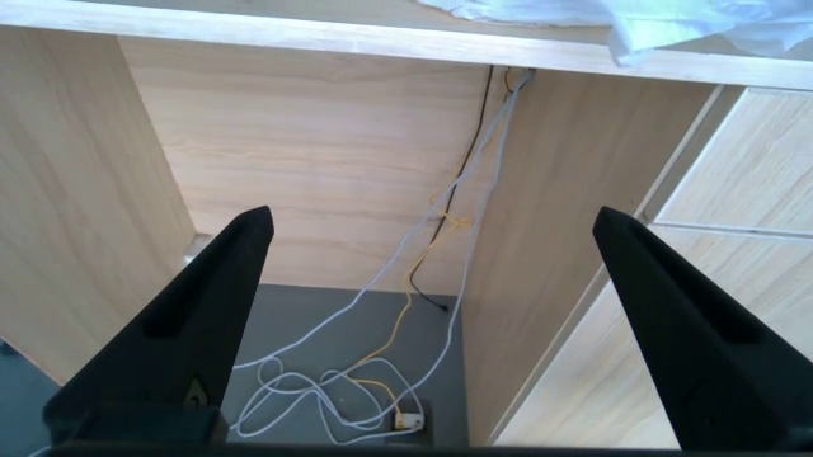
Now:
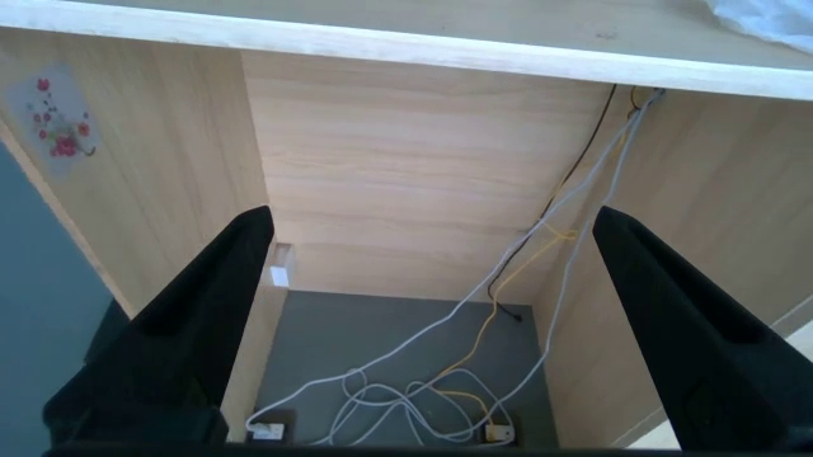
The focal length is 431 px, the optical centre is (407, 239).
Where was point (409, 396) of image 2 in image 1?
[322, 384]
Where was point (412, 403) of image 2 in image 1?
[323, 391]
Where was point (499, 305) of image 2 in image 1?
[421, 295]
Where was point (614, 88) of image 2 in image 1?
[491, 70]
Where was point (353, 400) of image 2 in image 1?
[266, 388]
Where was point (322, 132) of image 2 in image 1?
[214, 121]
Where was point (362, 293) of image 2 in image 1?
[290, 284]
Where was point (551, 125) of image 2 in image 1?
[437, 110]
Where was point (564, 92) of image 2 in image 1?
[441, 76]
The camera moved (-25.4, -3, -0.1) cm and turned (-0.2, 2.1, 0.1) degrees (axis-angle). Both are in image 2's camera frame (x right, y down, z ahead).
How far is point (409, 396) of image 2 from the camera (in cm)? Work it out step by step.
Match in image 1: (322, 384)
Lens distortion: small
Corrected for the turn = (322, 384) rotated by (0.2, -2.1, -0.1) degrees = (306, 384)
Parallax in x = 306 − 409 = -103 px
Pixels from centre = 306 − 407 = -101 px
Depth = (focal length × move right − pixels from centre × move ahead) / parallax = (431 × (-25.4) − (-101) × (-0.1)) / (-103) = (-10947.4 − 10.1) / (-103) = -10957.5 / (-103) = 106.4 cm
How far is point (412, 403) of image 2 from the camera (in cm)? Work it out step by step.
Match in image 1: (323, 391)
Lens distortion: small
Corrected for the turn = (323, 391) rotated by (0.2, -2.1, -0.1) degrees = (307, 391)
Parallax in x = 307 − 412 = -105 px
Pixels from centre = 307 − 407 = -100 px
Depth = (focal length × move right − pixels from centre × move ahead) / parallax = (431 × (-25.4) − (-100) × (-0.1)) / (-105) = (-10947.4 − 10) / (-105) = -10957.4 / (-105) = 104.4 cm
